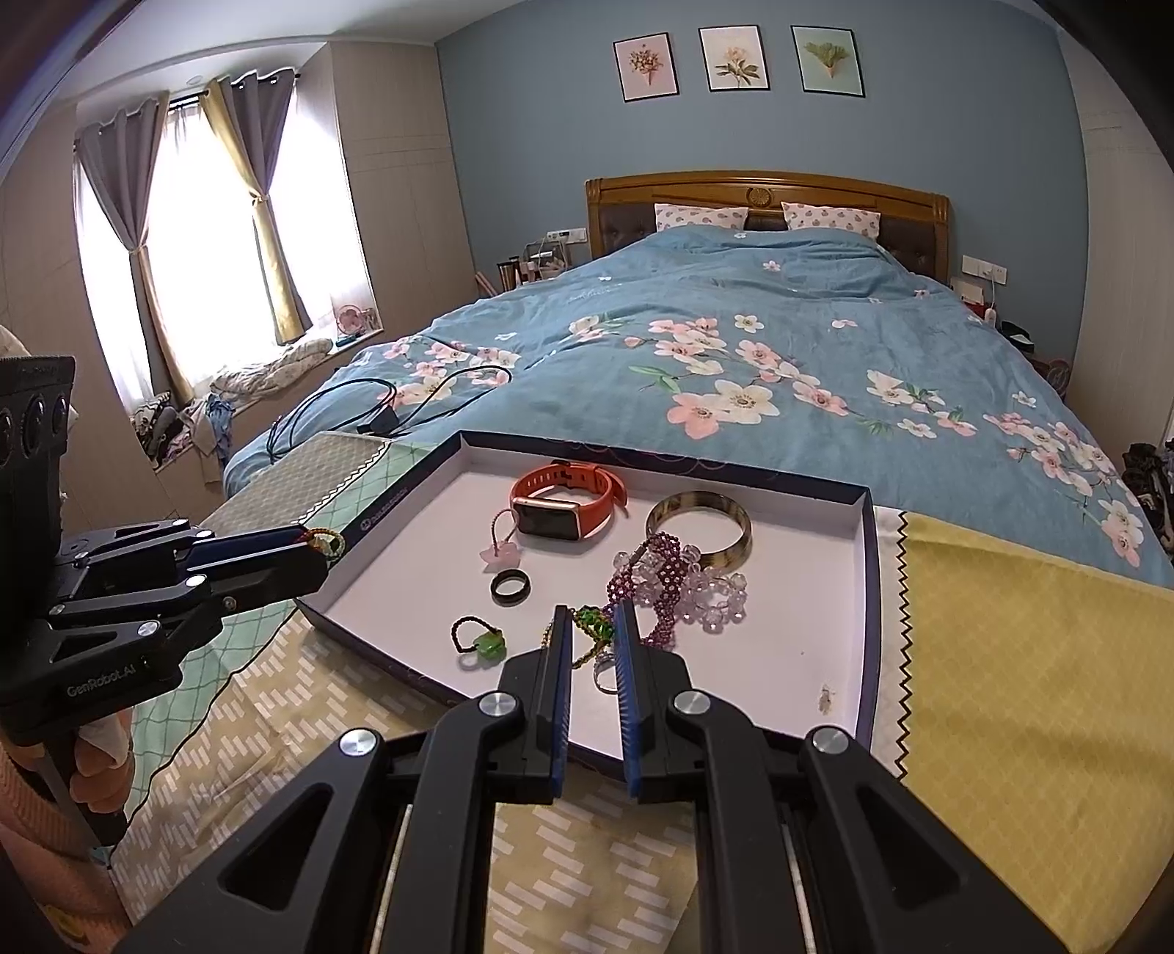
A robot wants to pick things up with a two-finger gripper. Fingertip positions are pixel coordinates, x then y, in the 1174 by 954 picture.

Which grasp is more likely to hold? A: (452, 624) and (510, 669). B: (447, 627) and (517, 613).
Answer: A

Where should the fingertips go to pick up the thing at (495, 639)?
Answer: [[474, 675], [488, 614]]

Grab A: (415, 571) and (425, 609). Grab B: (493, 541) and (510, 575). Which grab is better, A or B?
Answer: B

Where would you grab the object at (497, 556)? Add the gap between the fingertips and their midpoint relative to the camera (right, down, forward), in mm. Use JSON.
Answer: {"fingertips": [[490, 529], [515, 590]], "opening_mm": 59, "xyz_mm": [-52, 29, 264]}

